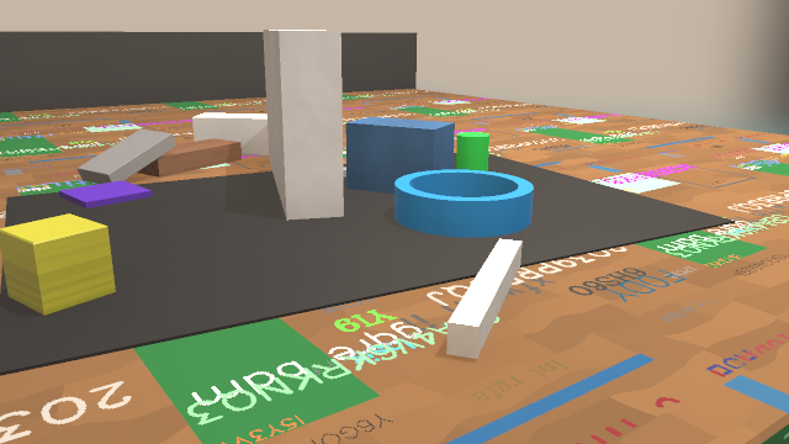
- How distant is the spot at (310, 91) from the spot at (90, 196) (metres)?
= 0.195
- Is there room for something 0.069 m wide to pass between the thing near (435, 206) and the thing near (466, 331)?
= no
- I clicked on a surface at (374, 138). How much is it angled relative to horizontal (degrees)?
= 90
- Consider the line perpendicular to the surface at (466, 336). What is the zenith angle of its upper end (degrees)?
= 90
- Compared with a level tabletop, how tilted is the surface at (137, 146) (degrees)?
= 21
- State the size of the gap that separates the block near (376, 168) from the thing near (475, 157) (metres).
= 0.050
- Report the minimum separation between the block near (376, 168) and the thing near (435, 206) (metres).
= 0.004
